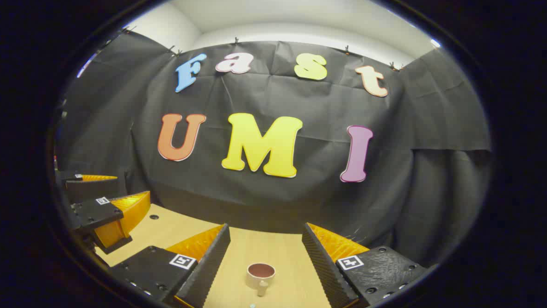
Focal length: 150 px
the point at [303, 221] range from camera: 0.658 m.
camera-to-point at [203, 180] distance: 0.652 m.
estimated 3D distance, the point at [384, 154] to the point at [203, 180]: 0.937 m.
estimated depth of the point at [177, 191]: 0.634 m.
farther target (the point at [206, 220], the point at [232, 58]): The point at [232, 58].
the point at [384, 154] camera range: 0.631 m.
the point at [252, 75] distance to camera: 0.725 m.
